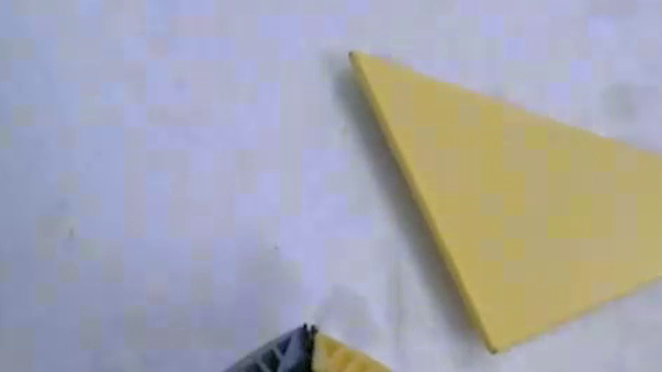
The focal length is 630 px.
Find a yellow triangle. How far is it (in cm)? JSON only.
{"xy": [552, 218], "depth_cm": 12.8}
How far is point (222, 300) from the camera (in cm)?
14.1
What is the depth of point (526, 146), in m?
0.129
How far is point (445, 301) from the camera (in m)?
0.139
